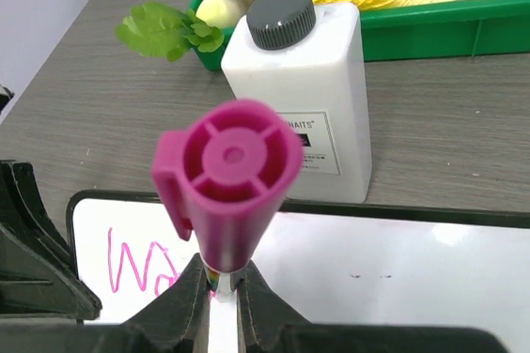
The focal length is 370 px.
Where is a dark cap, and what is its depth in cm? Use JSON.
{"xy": [280, 21], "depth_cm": 18.5}
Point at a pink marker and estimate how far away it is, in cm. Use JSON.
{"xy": [224, 173], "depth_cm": 4.9}
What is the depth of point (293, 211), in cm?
17.7
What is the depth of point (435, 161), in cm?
30.6
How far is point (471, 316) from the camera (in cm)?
14.6
